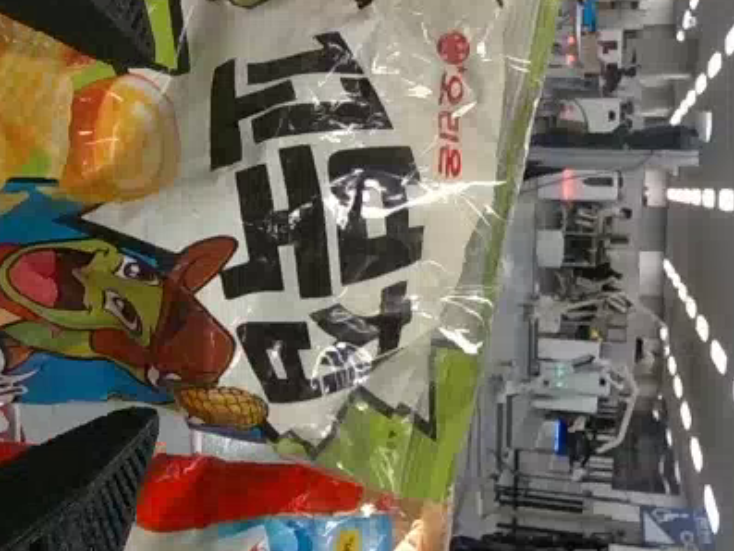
### If I'm looking through this camera, how far away is the point at (x=428, y=330)? A rough figure will do.
about 22 centimeters

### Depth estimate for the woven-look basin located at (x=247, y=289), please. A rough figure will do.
I can't tell, because I don't see any woven-look basin.

### Let me check the distance from the Gkobukchip located at (x=304, y=200) to the point at (x=269, y=36). A rough figure will do.
about 5 centimeters

### At what distance from the camera does the point at (x=257, y=511) appear? A rough figure will do.
about 24 centimeters

